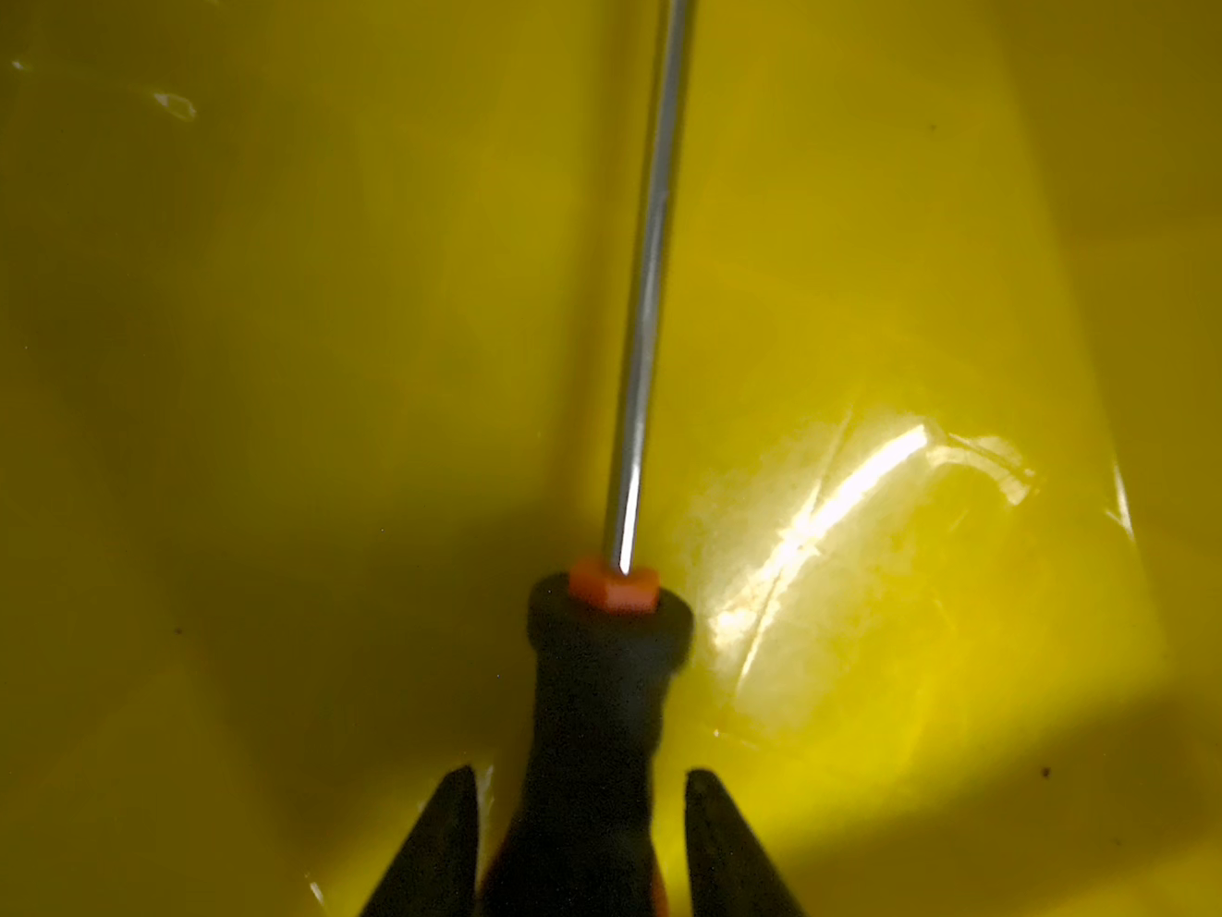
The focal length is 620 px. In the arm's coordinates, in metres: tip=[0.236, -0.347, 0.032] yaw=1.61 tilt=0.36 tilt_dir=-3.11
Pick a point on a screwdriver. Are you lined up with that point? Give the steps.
Screwdriver: at (601, 694)
Spot straight below the gripper: (583, 824)
Error right in the image ≈ 0.002 m
Error up in the image ≈ 0.023 m
Image right, in the arm's axes = (cos(yaw), sin(yaw)) = (cos(1.61), sin(1.61)) = (-0.039, 0.999)
Image up, in the arm's axes = (-sin(yaw), cos(yaw)) = (-0.999, -0.039)
Move = error right × image right + error up × image up = 0.002 × (-0.039, 0.999) + 0.023 × (-0.999, -0.039) = (-0.023, 0.001) m
New position = tip + move = (0.236, -0.347) + (-0.023, 0.001) = (0.213, -0.346) m
Distance to move = √((-0.023)² + 0.001²) = 0.023 m
Lined up (within 0.02 m)? 0.023 ≥ 0.02, so no
